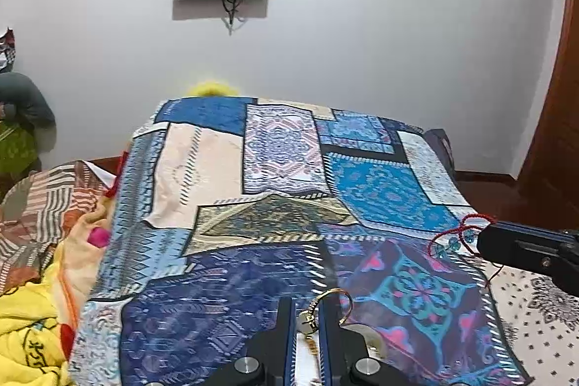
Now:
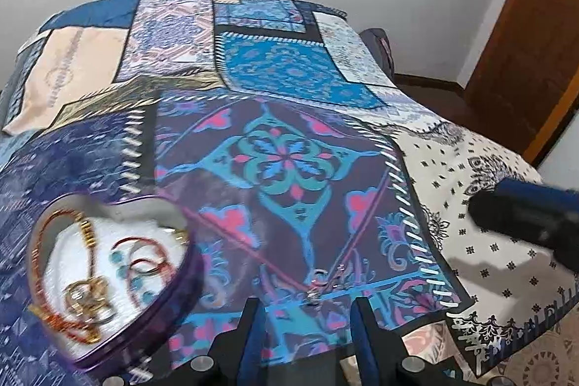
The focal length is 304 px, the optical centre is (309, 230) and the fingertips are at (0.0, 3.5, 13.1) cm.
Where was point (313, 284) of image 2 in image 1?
[442, 374]
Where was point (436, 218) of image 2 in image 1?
[510, 327]
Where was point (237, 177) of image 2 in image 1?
[398, 308]
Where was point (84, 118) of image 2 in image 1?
[260, 242]
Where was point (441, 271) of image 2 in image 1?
[512, 362]
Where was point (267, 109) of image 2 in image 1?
[401, 250]
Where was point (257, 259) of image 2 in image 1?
[413, 361]
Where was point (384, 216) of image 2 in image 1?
[480, 329]
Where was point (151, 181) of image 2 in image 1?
[338, 307]
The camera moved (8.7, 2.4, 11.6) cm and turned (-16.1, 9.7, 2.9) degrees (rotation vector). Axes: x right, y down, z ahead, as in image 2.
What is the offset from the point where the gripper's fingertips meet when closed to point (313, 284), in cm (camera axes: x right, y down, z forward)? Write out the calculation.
Match in image 1: (442, 374)
Lens distortion: too large to triangulate
Estimated depth ≈ 18.5 cm
Right of the camera = (x − centre x) × depth / focal length = (313 − 309) × 18.5 / 304 = 0.2 cm
Down from the camera = (y − centre y) × depth / focal length = (284 − 230) × 18.5 / 304 = 3.3 cm
Offset = (right, down, depth) − fingertips = (0.2, 3.3, 18.5) − (0.0, 3.5, 13.1) = (0.2, -0.2, 5.4) cm
Between the fingers? no
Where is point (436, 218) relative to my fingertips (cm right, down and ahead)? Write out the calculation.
Match in image 1: (510, 327)
Lens distortion: too large to triangulate
Estimated depth ≈ 24.0 cm
Right of the camera ≈ 10.7 cm
Down from the camera ≈ -1.0 cm
Offset = (right, down, depth) − fingertips = (10.7, -1.0, 24.0) − (0.0, 3.5, 13.1) = (10.7, -4.5, 10.9) cm
Between the fingers? no
